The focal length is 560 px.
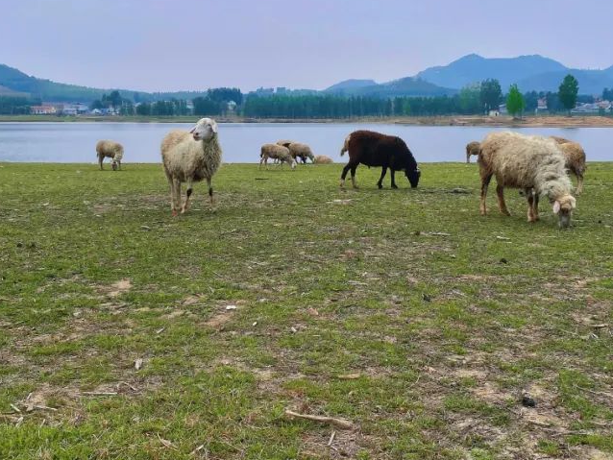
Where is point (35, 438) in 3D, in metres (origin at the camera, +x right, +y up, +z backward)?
(-1.98, -1.50, -4.38)

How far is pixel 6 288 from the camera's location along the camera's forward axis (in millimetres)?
8386

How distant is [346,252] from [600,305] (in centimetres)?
460

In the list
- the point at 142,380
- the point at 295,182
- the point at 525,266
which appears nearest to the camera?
the point at 142,380

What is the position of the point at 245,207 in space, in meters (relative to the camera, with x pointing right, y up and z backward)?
(-1.78, 0.69, -16.73)

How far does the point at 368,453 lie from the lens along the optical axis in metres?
4.16

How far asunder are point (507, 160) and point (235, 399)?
10755 mm

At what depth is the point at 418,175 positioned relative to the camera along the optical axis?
2119cm

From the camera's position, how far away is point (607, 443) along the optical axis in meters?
4.24

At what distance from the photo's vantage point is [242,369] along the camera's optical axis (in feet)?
18.3

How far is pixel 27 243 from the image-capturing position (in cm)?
1146

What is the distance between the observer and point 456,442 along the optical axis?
169 inches

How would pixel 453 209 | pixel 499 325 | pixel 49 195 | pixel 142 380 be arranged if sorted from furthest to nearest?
pixel 49 195
pixel 453 209
pixel 499 325
pixel 142 380

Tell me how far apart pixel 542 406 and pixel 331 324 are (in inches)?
104

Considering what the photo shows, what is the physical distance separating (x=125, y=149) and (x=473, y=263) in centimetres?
6600

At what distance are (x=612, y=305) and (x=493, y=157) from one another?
7504 millimetres

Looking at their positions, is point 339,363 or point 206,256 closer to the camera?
point 339,363

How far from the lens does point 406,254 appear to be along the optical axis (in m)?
10.4

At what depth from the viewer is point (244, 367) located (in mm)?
5621

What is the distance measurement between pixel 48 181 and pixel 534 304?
22.1 meters

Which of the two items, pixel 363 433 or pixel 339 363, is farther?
pixel 339 363

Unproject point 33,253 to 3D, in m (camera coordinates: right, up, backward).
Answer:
(-5.02, -0.39, -10.69)

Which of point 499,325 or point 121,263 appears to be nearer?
point 499,325
